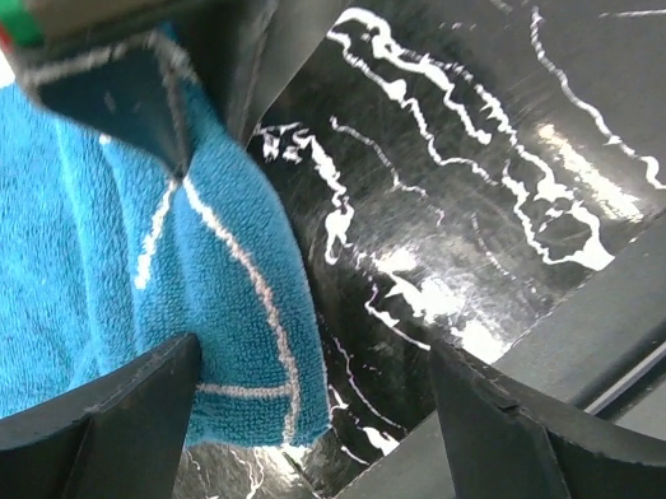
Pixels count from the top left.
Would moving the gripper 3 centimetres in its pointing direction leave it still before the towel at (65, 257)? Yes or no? Yes
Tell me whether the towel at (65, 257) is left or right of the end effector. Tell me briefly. Aligning the TCP with the towel at (65, 257) requires a shift to the left.
